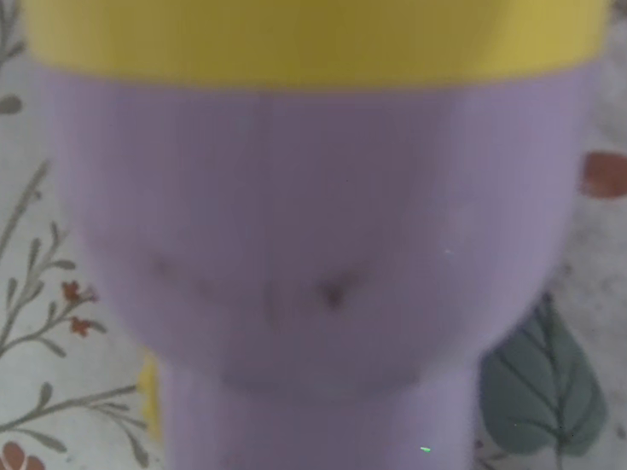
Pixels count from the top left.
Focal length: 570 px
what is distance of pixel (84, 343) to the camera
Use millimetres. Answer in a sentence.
It's roughly 105 millimeters from the lens.
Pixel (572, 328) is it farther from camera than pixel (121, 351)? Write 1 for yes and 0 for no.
0
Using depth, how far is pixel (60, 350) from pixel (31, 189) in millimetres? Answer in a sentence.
I get 29 millimeters.
